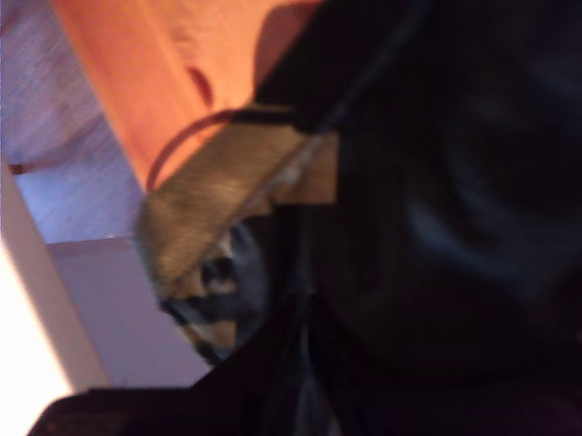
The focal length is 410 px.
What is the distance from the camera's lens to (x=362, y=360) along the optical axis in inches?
3.49

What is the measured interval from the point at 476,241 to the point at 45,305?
19.1cm

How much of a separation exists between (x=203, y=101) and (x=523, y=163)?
0.108 meters

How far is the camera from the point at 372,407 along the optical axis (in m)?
0.059

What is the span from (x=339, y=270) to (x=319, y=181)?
2.9 centimetres

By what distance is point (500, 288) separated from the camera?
0.117 m

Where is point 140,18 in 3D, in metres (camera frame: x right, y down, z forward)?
(-0.060, -0.077, 0.161)

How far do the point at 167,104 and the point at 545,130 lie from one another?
0.127 metres

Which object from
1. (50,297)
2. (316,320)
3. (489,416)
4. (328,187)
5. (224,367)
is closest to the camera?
(489,416)

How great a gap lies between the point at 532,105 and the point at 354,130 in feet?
0.156

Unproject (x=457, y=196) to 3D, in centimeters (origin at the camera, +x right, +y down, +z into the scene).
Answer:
(4.6, -0.6, 11.7)

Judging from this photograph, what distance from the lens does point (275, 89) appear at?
132 millimetres

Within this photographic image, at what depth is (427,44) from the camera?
11.5cm

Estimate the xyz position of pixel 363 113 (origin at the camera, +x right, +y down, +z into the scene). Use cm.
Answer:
(2.0, -3.2, 12.5)

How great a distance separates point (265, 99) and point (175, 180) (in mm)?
43

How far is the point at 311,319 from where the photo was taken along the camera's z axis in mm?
111

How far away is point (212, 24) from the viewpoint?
5.85 inches

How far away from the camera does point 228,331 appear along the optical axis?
147 mm

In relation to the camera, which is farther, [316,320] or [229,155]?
[229,155]

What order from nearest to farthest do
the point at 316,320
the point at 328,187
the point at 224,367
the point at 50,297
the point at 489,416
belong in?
the point at 489,416
the point at 224,367
the point at 316,320
the point at 328,187
the point at 50,297

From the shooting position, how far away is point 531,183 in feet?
0.361

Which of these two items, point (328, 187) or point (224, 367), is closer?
point (224, 367)
